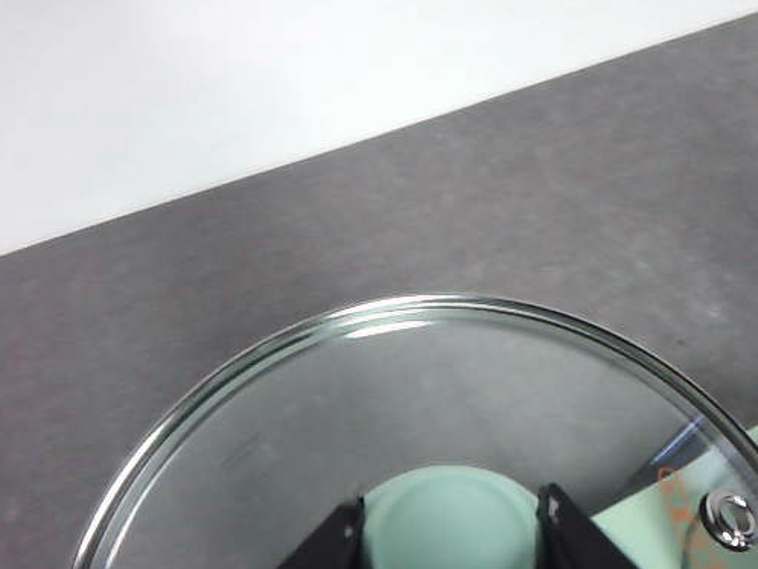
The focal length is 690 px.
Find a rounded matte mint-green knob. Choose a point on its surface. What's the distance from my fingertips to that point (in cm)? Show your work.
Where the fingertips would meet: pixel (458, 513), depth ~ 12.3 cm
Rounded matte mint-green knob: pixel (449, 530), depth ~ 10.5 cm
Forward = object depth - fingertip depth = 10.5 - 12.3 = -1.8 cm
Right of the fingertips ~ -0.1 cm
Down from the fingertips ~ -0.2 cm
Straight-line distance = sqrt(forward**2 + right**2 + down**2) = sqrt((-1.8)**2 + (-0.1)**2 + (-0.2)**2) = 1.8 cm
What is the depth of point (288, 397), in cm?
16.3
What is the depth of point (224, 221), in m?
0.53
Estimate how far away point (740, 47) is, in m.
0.69
